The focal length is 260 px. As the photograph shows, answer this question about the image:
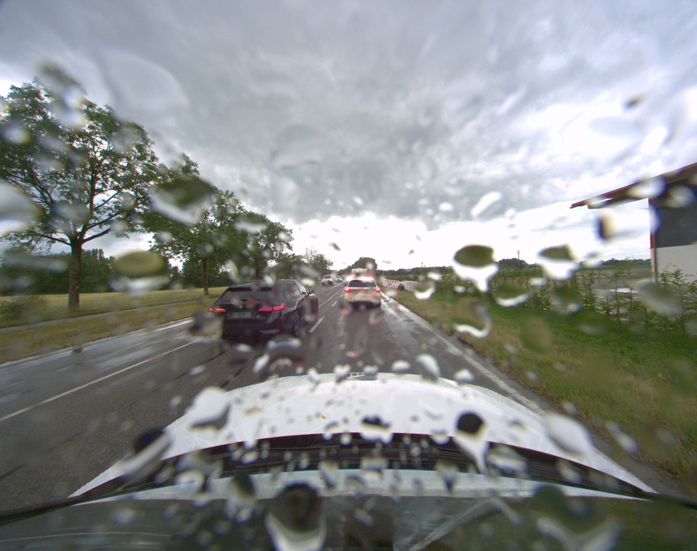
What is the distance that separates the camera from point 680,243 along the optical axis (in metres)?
19.1

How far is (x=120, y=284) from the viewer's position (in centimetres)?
7897

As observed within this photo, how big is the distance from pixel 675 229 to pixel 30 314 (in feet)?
138

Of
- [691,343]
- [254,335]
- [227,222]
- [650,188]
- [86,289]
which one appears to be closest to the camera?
[254,335]

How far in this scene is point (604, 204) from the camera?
20689mm

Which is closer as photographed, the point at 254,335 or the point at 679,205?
the point at 254,335

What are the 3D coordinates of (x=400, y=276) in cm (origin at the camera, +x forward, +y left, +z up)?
(6980, -1260, -63)

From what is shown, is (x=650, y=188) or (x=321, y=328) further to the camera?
(x=650, y=188)

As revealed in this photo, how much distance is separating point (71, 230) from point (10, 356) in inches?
577

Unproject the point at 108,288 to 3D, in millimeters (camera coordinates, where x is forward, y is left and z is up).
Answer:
(79238, 74433, -4225)

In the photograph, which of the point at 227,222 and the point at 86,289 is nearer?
the point at 227,222

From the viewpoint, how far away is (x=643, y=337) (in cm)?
621

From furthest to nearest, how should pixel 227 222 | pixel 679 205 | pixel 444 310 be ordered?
1. pixel 227 222
2. pixel 679 205
3. pixel 444 310

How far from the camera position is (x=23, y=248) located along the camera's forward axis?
16002mm

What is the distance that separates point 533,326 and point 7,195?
86.1 feet

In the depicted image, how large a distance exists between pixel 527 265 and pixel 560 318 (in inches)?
128

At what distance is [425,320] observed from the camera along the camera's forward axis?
342 inches

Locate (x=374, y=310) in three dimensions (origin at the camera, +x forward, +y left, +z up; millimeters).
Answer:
(11624, -948, -1591)

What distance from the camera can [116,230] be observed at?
17.1 meters

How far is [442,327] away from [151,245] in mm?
33564

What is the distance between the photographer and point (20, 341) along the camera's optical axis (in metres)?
8.20

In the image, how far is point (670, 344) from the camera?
5687mm

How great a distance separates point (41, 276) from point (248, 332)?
386 feet
